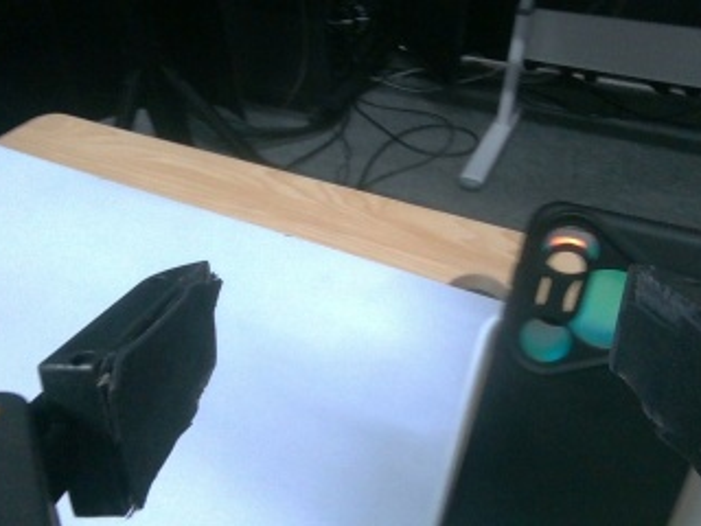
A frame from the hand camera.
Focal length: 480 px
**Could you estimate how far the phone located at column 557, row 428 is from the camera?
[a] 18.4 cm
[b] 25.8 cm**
[a] 18.4 cm

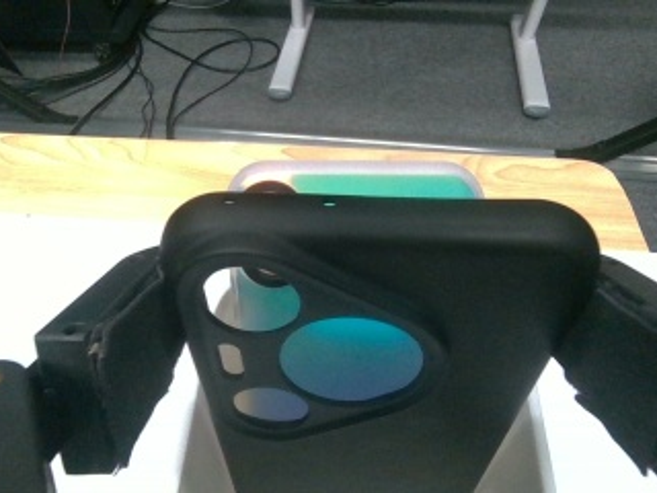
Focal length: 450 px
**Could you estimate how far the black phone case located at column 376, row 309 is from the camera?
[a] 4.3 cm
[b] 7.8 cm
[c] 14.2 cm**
[b] 7.8 cm

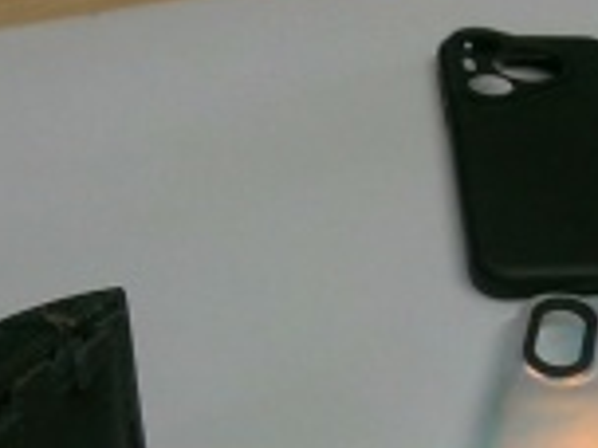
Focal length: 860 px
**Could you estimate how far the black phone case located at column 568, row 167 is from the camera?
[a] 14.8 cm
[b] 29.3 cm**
[b] 29.3 cm

